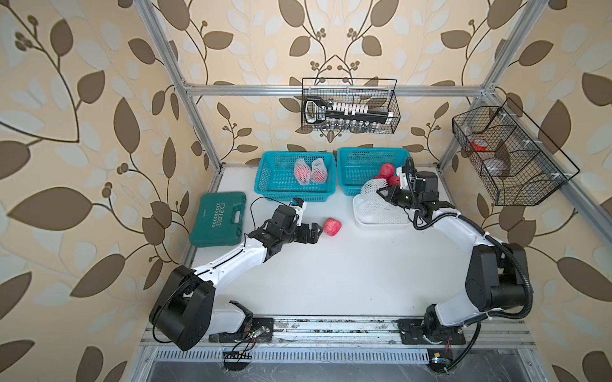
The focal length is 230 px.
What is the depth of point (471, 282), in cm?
48.8
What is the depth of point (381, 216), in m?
0.992
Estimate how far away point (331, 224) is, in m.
0.940
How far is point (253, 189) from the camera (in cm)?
100.2
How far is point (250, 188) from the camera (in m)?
1.009
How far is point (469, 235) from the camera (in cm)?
52.4
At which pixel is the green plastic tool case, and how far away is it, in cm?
(219, 220), 96.5 cm
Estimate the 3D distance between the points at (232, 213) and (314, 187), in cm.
39.3
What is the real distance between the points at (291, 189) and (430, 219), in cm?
65.9
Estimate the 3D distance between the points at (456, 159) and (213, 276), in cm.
118.0
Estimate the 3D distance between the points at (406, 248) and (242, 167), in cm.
87.1
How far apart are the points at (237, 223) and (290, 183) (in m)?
0.320
